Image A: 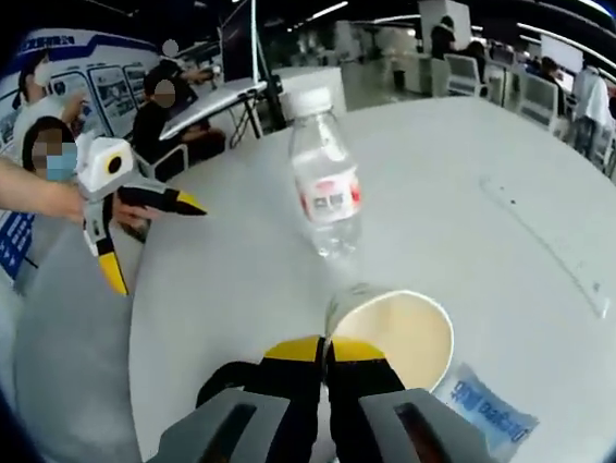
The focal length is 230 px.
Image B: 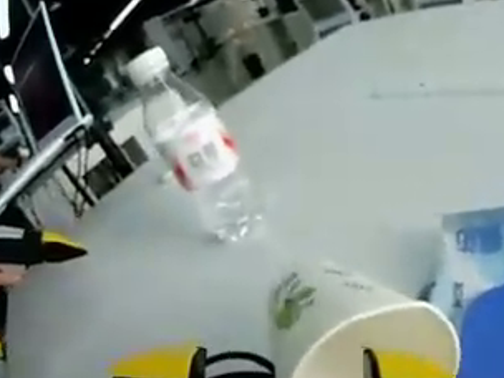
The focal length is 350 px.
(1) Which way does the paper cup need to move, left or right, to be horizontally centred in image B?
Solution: Left
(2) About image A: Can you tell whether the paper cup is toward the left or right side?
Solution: Right
